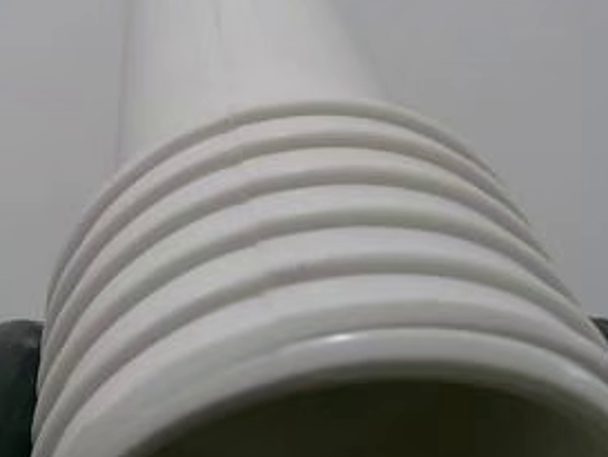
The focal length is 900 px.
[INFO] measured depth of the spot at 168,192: 70 millimetres
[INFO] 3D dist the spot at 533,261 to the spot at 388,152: 14 millimetres
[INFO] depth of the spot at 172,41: 102 millimetres
